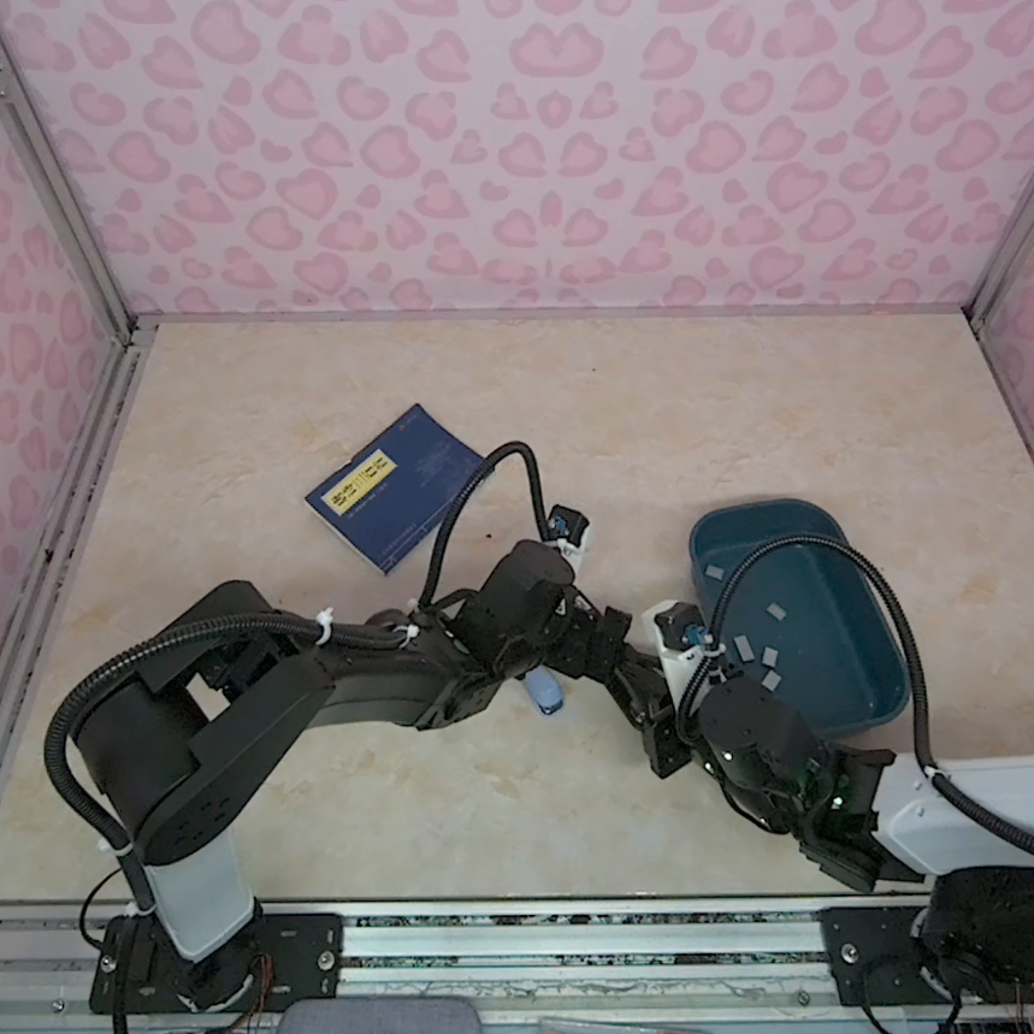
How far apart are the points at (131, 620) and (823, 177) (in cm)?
94.9
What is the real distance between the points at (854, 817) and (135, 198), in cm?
101.5
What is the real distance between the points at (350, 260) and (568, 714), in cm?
64.1
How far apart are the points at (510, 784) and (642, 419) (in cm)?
46.6
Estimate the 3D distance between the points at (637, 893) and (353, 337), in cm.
74.6
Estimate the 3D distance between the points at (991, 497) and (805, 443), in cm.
21.4
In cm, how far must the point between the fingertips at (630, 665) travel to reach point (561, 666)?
7.2
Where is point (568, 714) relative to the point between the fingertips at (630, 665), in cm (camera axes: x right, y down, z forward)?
-5.6, 5.9, 3.4
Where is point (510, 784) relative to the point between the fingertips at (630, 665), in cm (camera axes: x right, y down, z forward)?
-11.3, 10.9, -0.9
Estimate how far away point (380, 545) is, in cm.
99.9
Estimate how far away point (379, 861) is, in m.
0.809
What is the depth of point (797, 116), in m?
1.044
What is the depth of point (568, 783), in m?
0.845
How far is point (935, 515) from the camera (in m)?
1.033
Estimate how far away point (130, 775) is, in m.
0.466
